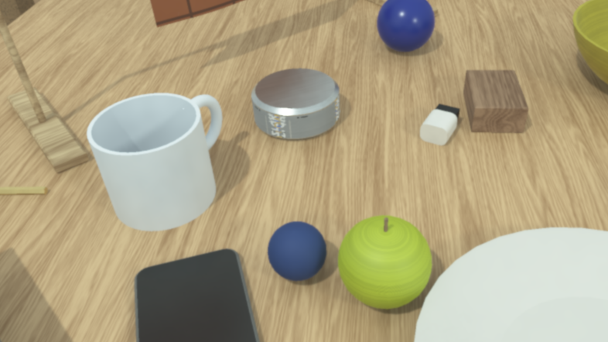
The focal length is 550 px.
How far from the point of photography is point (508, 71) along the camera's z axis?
0.54 meters

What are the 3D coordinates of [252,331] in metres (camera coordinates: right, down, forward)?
(-0.032, 0.101, 0.349)

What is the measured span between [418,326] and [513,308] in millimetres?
70

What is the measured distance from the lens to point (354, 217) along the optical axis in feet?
1.43

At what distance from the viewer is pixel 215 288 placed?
378mm

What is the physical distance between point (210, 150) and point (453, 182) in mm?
222

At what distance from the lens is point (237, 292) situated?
0.37 meters

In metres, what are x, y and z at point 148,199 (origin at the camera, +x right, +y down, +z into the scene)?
(-0.116, 0.021, 0.417)

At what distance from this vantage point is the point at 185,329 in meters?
0.35

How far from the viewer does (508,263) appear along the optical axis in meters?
0.37

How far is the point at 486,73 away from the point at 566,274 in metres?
0.24

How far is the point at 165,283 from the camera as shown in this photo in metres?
0.38

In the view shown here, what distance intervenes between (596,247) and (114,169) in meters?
0.34

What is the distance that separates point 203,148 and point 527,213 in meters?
0.26

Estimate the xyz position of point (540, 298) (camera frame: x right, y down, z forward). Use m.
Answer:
(0.155, 0.083, 0.358)

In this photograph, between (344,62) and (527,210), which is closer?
(527,210)

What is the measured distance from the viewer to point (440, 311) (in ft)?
1.12

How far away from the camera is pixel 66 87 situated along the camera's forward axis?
63.1 centimetres

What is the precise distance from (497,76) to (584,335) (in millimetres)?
281
